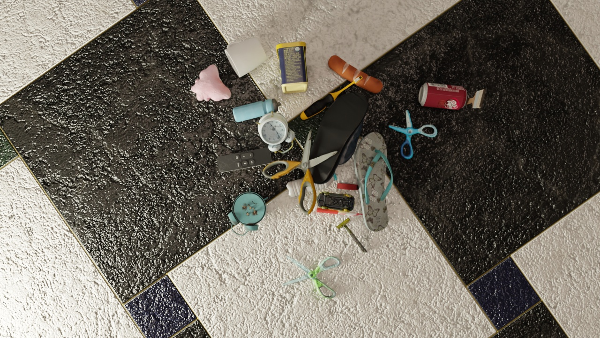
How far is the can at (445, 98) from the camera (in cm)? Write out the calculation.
Opposite edges: (418, 93), (466, 99)
Physical size parallel to the image plane ≈ 13.0 cm
Size in pixels = √((466 - 418)² + (99 - 93)²) = 48 px
Focal length ≈ 430 px
Depth = focal length × physical size / size in pixels = 430 × 13.0 / 48 = 116.5 cm
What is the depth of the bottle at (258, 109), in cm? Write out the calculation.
Opposite edges: (233, 116), (278, 103)
Physical size parallel to the image plane ≈ 12.7 cm
Size in pixels = √((278 - 233)² + (116 - 103)²) = 47 px
Depth = focal length × physical size / size in pixels = 430 × 12.7 / 47 = 116.2 cm
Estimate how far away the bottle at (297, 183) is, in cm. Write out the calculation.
Opposite edges: (288, 190), (336, 175)
Physical size parallel to the image plane ≈ 13.6 cm
Size in pixels = √((336 - 288)² + (190 - 175)²) = 50 px
Depth = focal length × physical size / size in pixels = 430 × 13.6 / 50 = 117.0 cm
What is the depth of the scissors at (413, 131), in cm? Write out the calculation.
Opposite edges: (401, 156), (434, 126)
Physical size parallel to the image plane ≈ 12.3 cm
Size in pixels = √((434 - 401)² + (156 - 126)²) = 45 px
Depth = focal length × physical size / size in pixels = 430 × 12.3 / 45 = 117.5 cm
